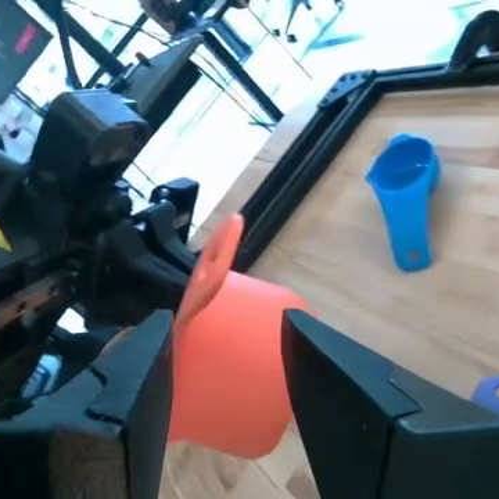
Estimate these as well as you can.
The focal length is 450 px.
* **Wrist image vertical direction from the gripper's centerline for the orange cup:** Down
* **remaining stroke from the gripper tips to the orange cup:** 0.039 meters
